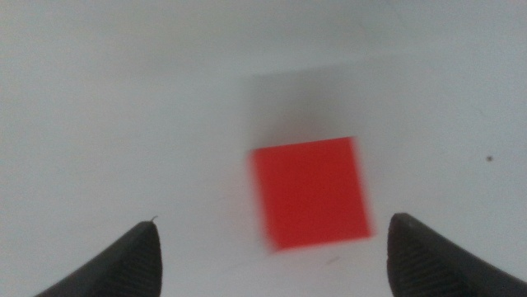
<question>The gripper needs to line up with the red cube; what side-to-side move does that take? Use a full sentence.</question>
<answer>To be in line with the red cube, the fingertips should slide 0.019 m to the right.</answer>
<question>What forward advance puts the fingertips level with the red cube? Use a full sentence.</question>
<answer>Projected onto the approach axis, the distance from the fingertips to the red cube comes to 0.065 m.</answer>
